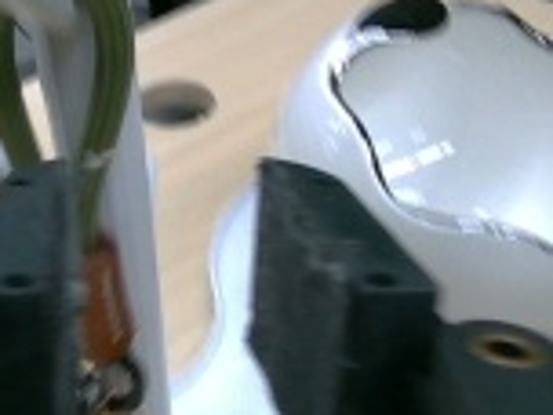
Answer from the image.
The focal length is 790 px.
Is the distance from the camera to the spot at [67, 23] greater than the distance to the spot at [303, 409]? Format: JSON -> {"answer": true}
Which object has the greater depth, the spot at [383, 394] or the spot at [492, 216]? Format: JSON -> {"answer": "spot at [492, 216]"}
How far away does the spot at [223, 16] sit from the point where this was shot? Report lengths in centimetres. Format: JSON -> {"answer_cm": 53.9}
